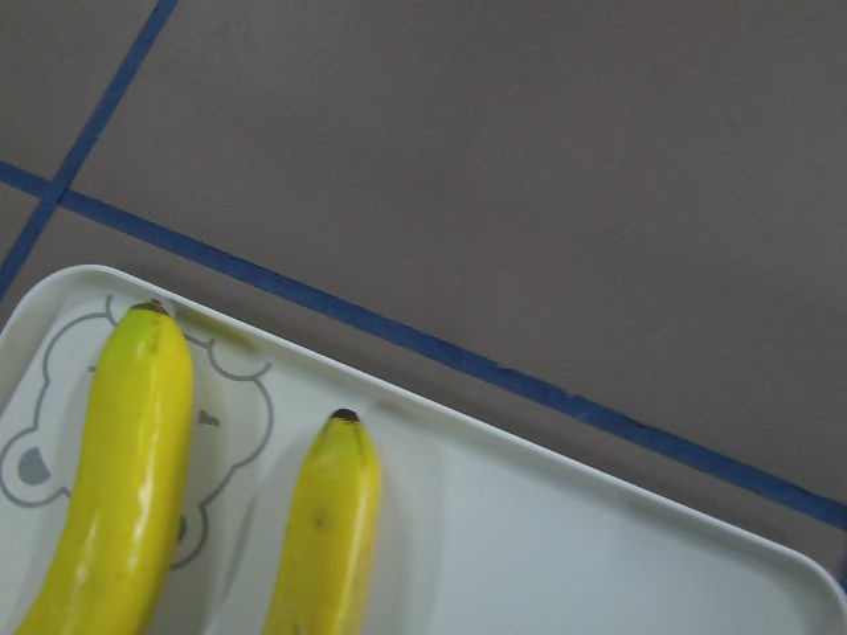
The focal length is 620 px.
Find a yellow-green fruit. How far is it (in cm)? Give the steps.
Position in the image: (110, 565)
Edge pixels: (78, 466), (182, 496)
Size in the image = √((182 - 78)² + (496 - 466)²) = 108 px
True size ≈ 4.2 cm
Distance from the camera = focal length × true size / size in the image = 620 × 4.2 / 108 = 24.1 cm
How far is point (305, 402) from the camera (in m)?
0.29
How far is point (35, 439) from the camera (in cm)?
28.6
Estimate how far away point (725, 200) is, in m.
0.32
